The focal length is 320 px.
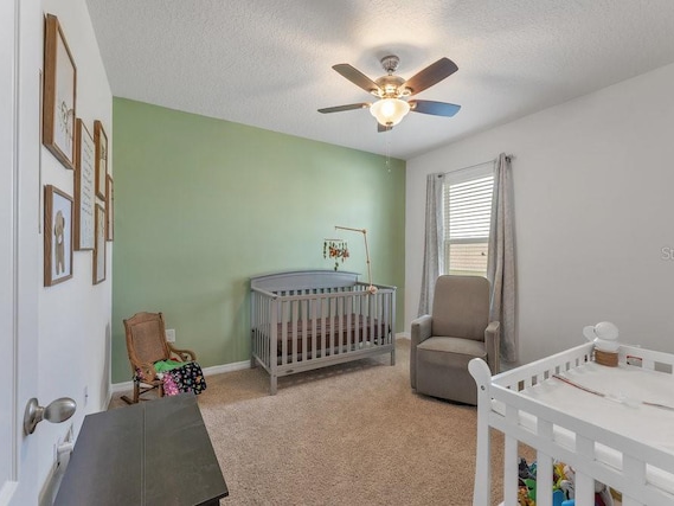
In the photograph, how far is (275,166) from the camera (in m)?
3.44

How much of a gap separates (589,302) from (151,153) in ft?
12.8

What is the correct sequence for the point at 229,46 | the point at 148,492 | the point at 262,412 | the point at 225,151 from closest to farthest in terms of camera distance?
the point at 148,492 → the point at 229,46 → the point at 262,412 → the point at 225,151

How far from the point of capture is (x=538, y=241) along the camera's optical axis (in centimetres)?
277

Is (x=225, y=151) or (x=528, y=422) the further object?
(x=225, y=151)

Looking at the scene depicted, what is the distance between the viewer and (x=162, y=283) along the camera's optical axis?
2.93m

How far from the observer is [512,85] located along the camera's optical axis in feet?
7.69

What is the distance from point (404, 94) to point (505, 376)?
1.73m

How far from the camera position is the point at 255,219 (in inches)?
132

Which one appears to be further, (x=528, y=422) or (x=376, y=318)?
(x=376, y=318)

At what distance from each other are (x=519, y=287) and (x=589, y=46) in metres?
1.92

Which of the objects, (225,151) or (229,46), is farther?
(225,151)

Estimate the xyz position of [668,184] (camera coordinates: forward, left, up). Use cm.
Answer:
(202, -226, 47)

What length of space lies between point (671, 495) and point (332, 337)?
2412 mm

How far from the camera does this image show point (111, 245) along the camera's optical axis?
268 cm

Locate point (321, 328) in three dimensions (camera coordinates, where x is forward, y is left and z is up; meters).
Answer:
(3.00, 0.13, -0.71)

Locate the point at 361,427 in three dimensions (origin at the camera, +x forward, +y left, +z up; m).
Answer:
(2.17, -0.18, -1.20)

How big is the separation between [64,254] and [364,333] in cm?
246

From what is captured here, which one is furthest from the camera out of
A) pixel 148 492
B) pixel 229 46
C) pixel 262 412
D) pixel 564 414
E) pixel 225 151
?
pixel 225 151

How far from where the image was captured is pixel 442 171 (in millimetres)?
3778

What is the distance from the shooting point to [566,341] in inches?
101

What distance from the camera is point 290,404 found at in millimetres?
2512

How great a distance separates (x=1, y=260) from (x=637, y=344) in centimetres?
322
